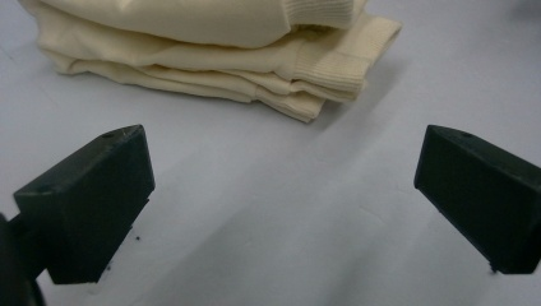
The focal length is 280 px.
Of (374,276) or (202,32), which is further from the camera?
(202,32)

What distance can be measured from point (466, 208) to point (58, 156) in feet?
0.58

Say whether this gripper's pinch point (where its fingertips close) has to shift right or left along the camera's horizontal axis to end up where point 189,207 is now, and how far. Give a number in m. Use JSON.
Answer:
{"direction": "left", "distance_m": 0.041}

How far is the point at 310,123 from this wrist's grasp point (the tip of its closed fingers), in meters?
0.05

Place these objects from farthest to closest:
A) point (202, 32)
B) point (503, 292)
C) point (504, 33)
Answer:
point (504, 33)
point (202, 32)
point (503, 292)

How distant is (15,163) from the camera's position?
13.9cm

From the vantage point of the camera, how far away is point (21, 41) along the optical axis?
0.665ft

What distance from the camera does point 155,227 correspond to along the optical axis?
0.12 metres

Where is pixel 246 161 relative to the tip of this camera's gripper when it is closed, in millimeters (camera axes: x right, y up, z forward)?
(-17, -9, 32)

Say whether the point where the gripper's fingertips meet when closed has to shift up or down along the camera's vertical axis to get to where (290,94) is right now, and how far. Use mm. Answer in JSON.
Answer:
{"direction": "up", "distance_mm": 27}

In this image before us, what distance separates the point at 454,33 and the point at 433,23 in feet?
0.06

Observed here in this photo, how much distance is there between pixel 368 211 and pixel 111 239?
100mm

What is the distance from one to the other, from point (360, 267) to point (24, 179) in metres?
0.16

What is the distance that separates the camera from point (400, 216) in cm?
12.2

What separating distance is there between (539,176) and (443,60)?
0.520 feet

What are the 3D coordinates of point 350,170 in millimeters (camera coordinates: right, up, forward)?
(39, -8, 137)

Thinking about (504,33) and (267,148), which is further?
(504,33)

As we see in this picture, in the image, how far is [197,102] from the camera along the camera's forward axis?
165mm

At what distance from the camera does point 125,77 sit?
170mm

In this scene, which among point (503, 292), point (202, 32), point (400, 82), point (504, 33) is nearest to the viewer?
point (503, 292)

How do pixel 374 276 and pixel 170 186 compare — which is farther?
pixel 170 186

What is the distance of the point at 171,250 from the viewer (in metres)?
0.11

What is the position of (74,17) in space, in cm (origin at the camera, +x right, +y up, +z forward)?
(-11.5, 8.0, 16.1)

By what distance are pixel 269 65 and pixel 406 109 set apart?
3.33 inches

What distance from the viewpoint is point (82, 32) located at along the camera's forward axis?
0.16 m

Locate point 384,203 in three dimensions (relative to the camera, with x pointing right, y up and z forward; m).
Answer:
(0.052, -0.023, 0.126)

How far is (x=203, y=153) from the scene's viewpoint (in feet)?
0.47
